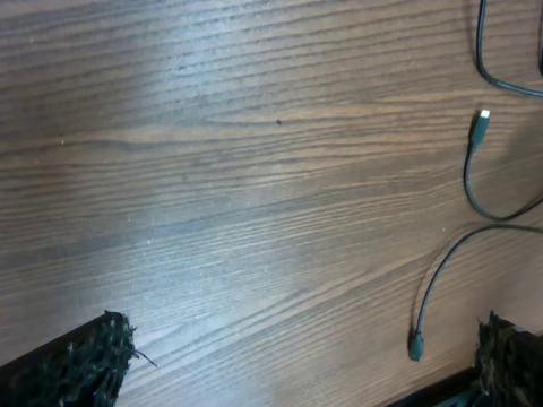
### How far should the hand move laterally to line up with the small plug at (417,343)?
Right by 12.6 cm.

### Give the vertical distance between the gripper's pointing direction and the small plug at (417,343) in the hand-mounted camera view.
Down by 26.3 cm.

